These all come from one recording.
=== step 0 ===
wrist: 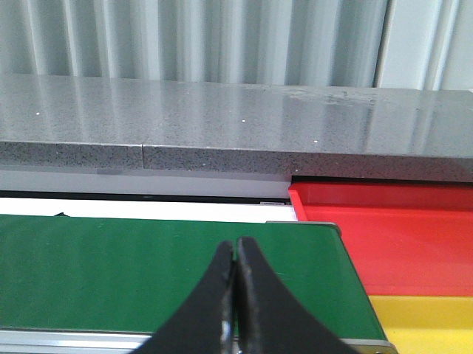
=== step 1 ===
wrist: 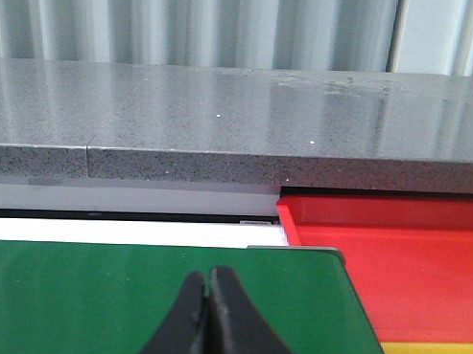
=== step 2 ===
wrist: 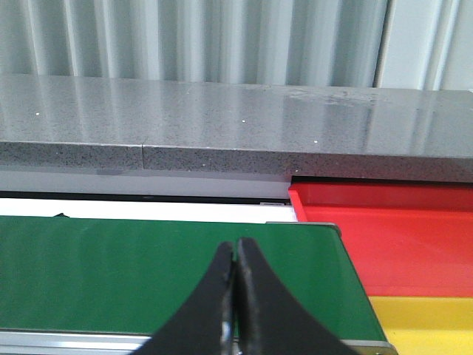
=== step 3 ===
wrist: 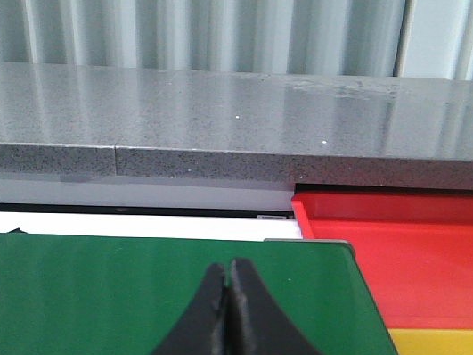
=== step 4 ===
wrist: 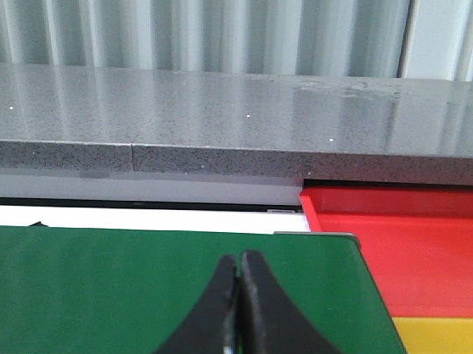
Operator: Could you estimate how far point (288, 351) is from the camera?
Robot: 69 millimetres or so.
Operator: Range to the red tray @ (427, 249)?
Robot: Maybe 490 millimetres.
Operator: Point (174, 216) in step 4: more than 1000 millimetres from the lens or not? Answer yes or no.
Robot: No.
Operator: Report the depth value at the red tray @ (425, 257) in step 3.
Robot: That's 495 millimetres.
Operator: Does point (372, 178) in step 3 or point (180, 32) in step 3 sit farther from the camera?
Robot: That's point (180, 32) in step 3.
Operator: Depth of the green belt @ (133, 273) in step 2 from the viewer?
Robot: Estimated at 305 millimetres.
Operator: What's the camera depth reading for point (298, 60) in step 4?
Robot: About 994 millimetres.
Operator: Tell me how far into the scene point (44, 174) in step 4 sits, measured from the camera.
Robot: Around 566 millimetres.
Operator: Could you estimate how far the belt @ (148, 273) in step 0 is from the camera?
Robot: Somewhere near 306 millimetres.
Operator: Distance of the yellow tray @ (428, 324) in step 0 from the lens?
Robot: I'd say 341 millimetres.
